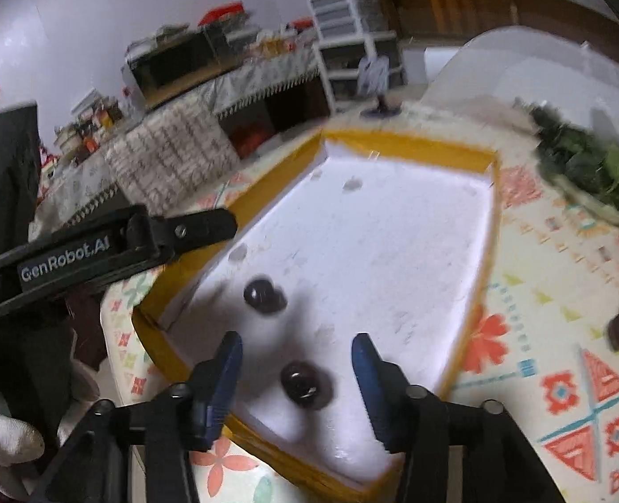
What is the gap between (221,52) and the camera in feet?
3.287

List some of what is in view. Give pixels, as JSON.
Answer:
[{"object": "white glove", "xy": [3, 445]}]

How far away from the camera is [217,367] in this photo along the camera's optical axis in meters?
0.087

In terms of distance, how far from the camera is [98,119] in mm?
877

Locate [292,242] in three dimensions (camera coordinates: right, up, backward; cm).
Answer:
(-1.6, 0.8, -25.2)

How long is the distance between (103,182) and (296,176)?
978mm

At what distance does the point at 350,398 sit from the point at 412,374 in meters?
0.039

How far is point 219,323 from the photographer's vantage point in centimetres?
20.5

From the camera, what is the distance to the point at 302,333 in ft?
0.598

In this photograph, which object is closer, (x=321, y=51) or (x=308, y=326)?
(x=308, y=326)

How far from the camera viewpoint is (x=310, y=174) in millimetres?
337

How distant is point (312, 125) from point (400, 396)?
0.504 metres

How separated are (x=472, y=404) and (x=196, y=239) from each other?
17.1 cm

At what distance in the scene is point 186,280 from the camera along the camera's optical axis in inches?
9.22

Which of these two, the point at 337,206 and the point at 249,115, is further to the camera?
the point at 249,115

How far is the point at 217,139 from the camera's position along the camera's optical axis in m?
0.861

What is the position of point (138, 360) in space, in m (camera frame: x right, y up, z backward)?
(-0.157, -0.099, -0.199)

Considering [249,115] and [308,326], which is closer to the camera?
[308,326]
